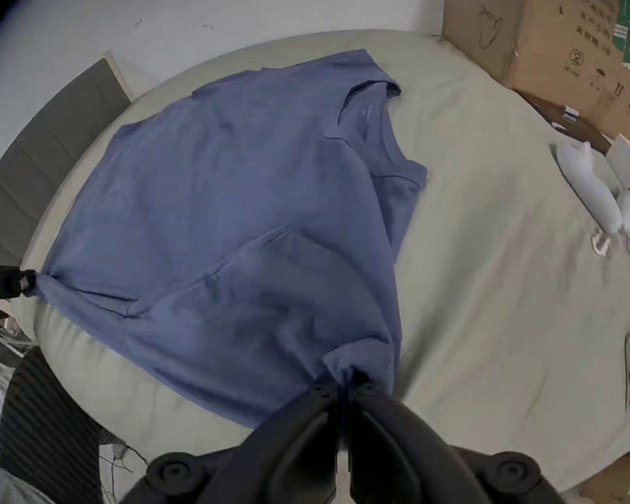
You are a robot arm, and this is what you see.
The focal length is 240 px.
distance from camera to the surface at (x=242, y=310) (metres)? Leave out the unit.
0.156
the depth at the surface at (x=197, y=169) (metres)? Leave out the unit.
0.241
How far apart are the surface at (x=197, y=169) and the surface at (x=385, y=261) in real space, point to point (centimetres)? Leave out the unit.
22.4
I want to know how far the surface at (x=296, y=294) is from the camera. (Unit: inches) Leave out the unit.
5.9
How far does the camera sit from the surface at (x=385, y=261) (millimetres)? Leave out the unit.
146
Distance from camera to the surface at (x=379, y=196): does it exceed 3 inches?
Yep
